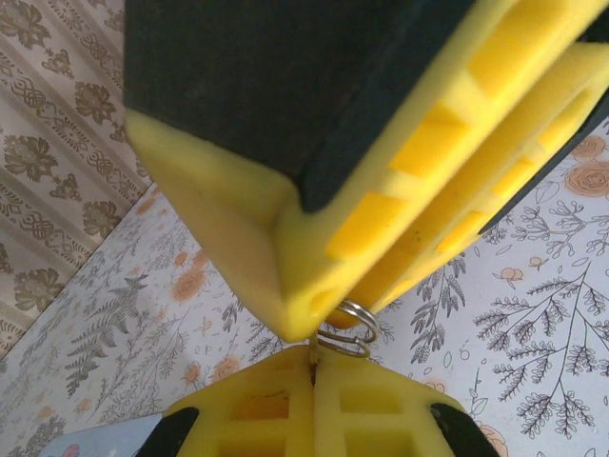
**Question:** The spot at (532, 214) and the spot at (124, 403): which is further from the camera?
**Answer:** The spot at (124, 403).

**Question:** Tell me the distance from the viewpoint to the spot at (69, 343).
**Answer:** Approximately 45.3cm.

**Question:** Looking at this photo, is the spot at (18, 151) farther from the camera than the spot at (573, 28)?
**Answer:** Yes.

